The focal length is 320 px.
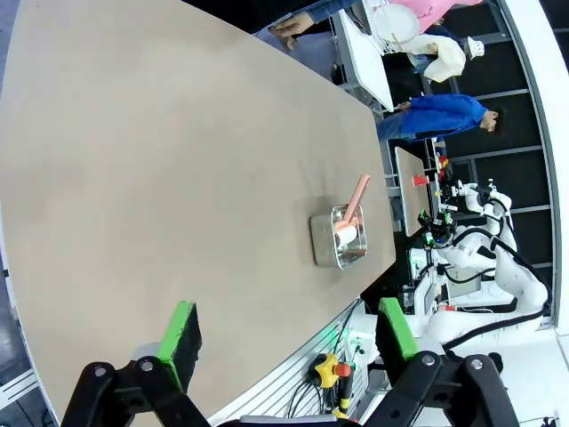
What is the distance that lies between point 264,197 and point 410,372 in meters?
0.444

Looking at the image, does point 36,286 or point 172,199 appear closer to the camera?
point 36,286

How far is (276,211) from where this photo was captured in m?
0.552

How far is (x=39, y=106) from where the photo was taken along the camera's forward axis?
233 millimetres

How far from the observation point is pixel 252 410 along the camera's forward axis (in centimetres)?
63.3

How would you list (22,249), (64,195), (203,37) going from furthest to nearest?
1. (203,37)
2. (64,195)
3. (22,249)

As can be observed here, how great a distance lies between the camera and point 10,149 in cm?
20.9

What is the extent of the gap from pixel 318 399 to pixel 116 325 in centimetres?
78.4

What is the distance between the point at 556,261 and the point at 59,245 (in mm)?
5178

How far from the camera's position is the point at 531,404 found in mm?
2186

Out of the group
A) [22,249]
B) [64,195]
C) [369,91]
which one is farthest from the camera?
[369,91]

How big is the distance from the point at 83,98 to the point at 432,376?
36.6 centimetres

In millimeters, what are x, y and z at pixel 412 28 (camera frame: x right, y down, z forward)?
(811, -1190, 1676)

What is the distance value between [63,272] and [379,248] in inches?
36.59

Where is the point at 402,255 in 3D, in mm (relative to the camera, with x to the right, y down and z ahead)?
(760, 240, 1975)

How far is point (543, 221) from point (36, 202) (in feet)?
16.682

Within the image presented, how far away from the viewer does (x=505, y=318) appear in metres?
0.788

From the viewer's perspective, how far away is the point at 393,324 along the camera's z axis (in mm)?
128

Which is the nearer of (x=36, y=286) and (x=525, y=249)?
(x=36, y=286)

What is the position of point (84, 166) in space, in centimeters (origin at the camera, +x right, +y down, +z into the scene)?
(-19.9, -5.1, 27.8)

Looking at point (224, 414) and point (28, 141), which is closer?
point (28, 141)

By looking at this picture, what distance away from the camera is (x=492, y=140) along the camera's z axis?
149.85 inches

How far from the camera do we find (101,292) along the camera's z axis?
0.916 ft
